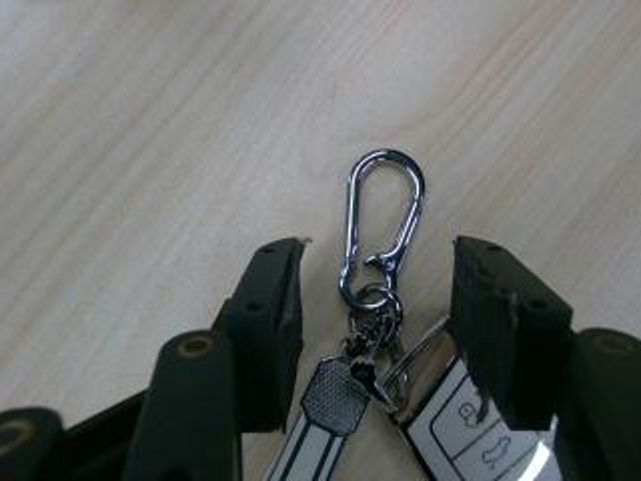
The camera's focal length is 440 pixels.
Of the pair point [217, 355] and the white car key fob at [477, 441], the one farther out is the white car key fob at [477, 441].
Along the camera's viewing axis, the dark-headed key at [331, 397] is eleven centimetres out.
From the camera, the silver carabiner at [383, 215] is more distant than point [295, 299] by three centimetres.
Point [421, 177] appears at a camera distance of twelve centimetres.
Measured in 3D, the distance from point [325, 263] to the white car key fob at [477, 441] is six centimetres.
The range from the camera to point [305, 159] is thirteen centimetres.
Seen from the camera, point [511, 213] lies at a depth of twelve centimetres.
Point [325, 263] sits thirteen centimetres from the camera.
